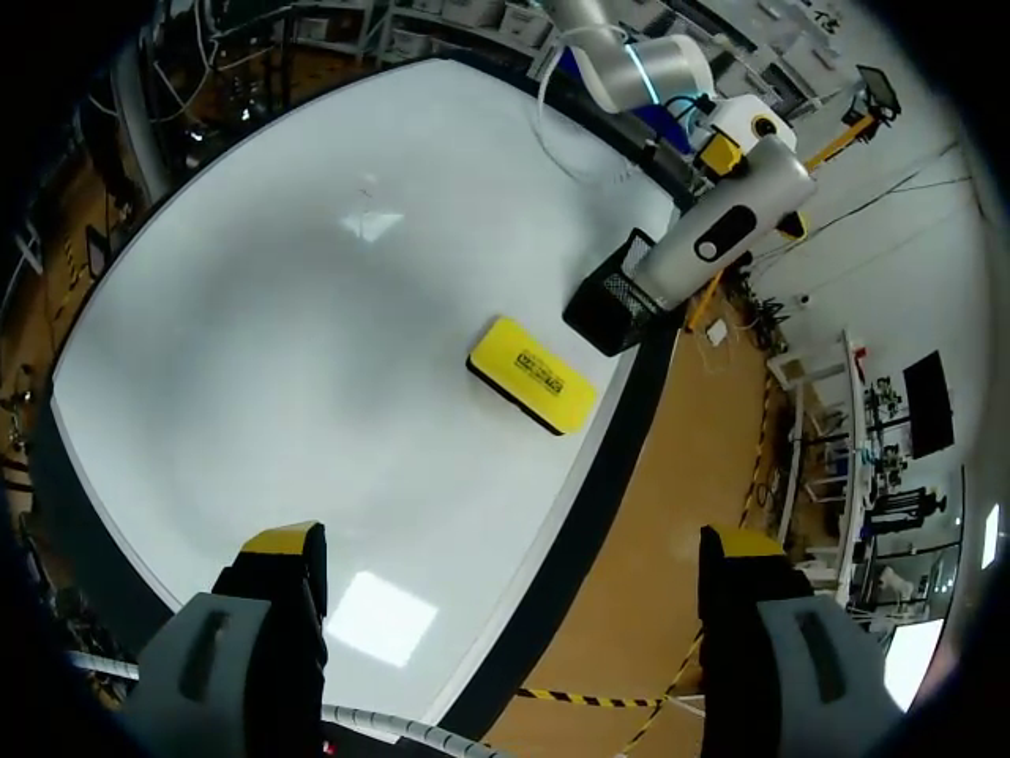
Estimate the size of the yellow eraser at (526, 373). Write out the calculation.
Actual span ≈ 10.9 cm
Opposite edges: (483, 338), (584, 419)
Span in pixels = √((584 − 483)² + (419 − 338)²) = 129 px
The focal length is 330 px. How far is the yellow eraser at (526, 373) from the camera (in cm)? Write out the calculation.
Depth = focal length × actual span ÷ span in pixels = 330 × 10.9 ÷ 129 = 27.9 cm
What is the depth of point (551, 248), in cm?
35.2
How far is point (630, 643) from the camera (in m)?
1.054
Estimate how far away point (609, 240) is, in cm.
39.7
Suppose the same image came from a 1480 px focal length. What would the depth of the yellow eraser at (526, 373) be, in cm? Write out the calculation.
Depth = focal length × actual span ÷ span in pixels = 1480 × 10.9 ÷ 129 = 125.1 cm
